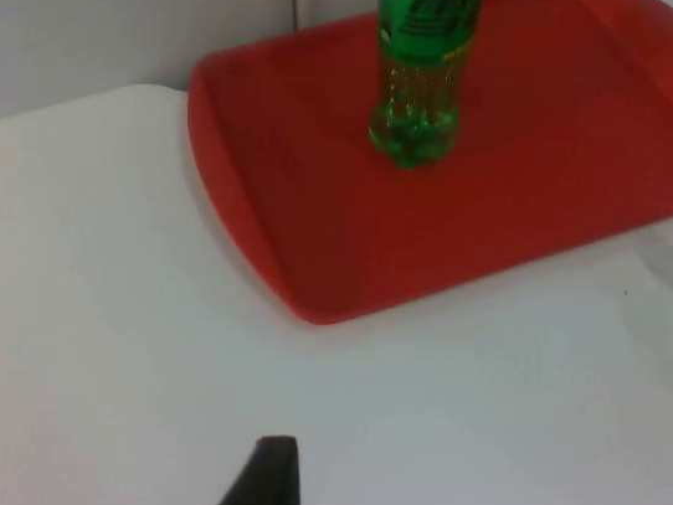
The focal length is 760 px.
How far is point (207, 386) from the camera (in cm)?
45.5
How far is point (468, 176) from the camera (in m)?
0.540
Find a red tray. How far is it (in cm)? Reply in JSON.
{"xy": [584, 147], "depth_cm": 55.6}
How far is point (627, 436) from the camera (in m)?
0.438
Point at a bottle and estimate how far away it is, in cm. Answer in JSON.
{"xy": [430, 5], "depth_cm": 42.5}
